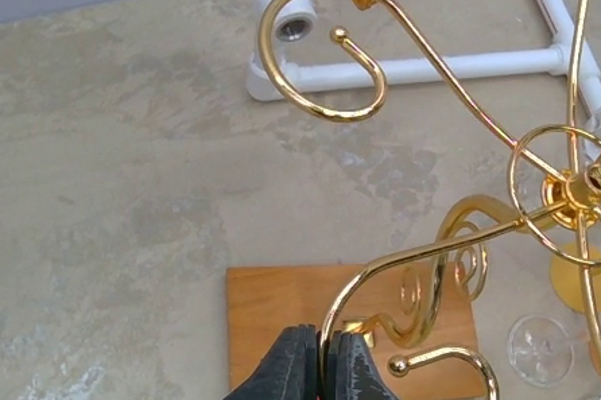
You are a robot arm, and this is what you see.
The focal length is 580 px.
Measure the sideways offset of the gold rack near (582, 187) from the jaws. Right: 3.4 inches
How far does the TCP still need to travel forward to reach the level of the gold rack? 2.5 inches
